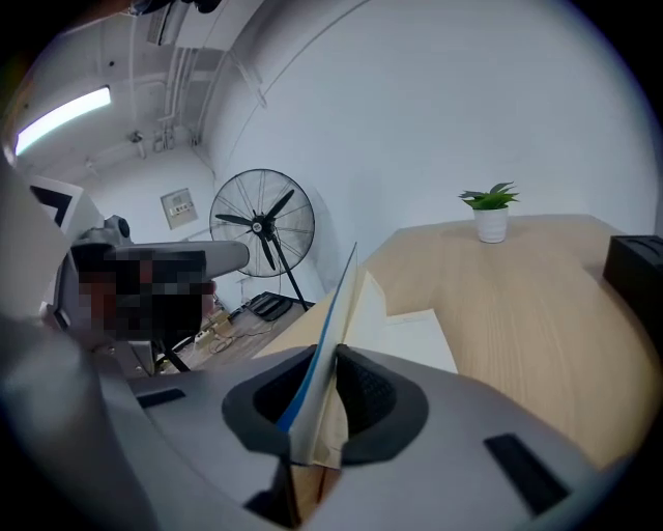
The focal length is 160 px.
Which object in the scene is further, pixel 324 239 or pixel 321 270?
pixel 321 270

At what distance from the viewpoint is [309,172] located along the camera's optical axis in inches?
37.68

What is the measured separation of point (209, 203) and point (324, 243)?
2.128m

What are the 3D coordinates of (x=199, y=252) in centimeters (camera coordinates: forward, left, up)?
(8.8, 9.0, 1.1)

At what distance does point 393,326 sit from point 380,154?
798mm

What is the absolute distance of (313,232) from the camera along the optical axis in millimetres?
1047

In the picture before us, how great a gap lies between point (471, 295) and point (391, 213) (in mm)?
664

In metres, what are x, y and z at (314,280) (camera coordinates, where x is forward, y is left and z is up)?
(1.490, 0.158, -0.114)

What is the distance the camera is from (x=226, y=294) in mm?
2233

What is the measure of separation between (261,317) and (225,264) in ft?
6.907

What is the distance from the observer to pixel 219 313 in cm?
204.8

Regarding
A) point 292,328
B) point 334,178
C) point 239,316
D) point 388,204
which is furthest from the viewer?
point 239,316

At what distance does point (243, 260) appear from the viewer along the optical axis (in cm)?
12.3

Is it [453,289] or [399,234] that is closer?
[453,289]

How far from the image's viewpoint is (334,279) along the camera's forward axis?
1.315 metres

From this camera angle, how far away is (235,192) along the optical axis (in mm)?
888

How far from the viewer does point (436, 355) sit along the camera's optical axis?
0.160 metres
